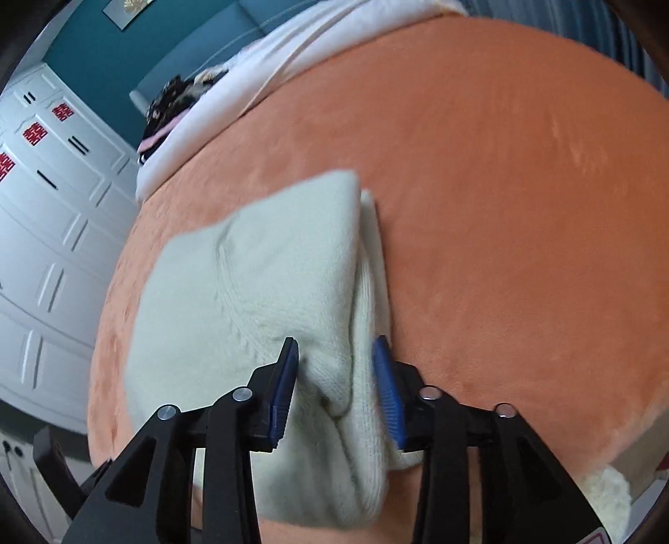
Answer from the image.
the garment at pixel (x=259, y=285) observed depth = 0.163m.
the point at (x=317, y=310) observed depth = 0.131m.
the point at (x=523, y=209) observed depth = 0.164m.
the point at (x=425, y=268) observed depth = 0.185m.
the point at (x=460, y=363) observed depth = 0.146m.
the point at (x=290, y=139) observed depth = 0.410m.
